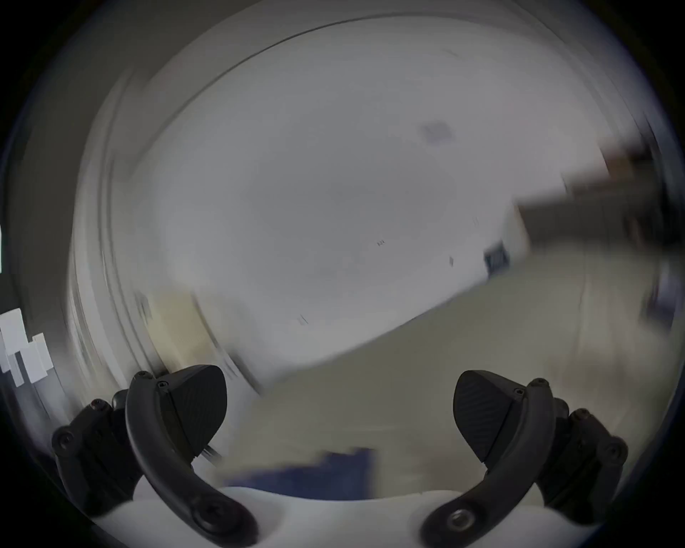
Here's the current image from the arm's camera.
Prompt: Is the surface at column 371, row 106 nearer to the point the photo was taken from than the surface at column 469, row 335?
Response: no

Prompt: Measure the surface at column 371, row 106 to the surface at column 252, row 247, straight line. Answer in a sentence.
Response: The straight-line distance between the surface at column 371, row 106 and the surface at column 252, row 247 is 1234 millimetres.

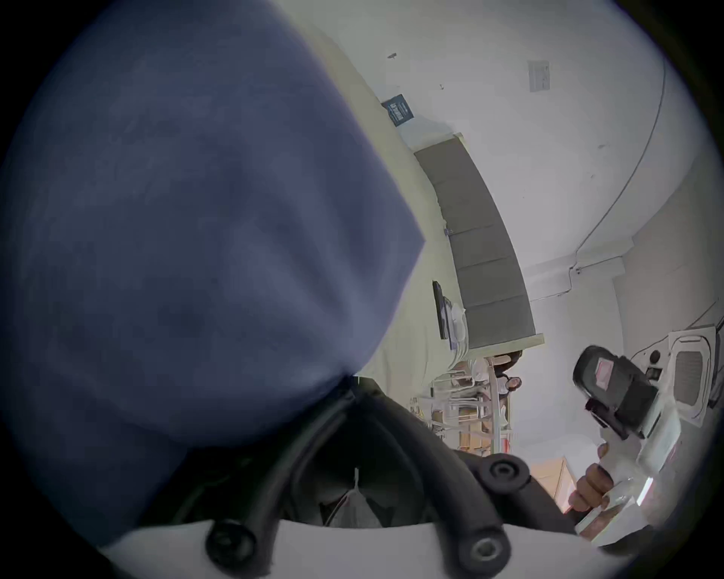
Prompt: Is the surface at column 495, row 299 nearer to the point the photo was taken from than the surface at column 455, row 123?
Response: yes

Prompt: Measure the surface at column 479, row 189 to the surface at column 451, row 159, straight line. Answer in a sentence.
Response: The straight-line distance between the surface at column 479, row 189 and the surface at column 451, row 159 is 257 millimetres.

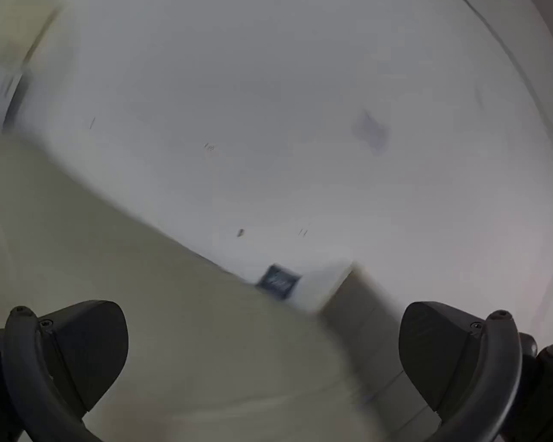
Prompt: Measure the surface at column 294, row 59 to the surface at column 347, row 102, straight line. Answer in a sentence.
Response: The straight-line distance between the surface at column 294, row 59 and the surface at column 347, row 102 is 351 millimetres.

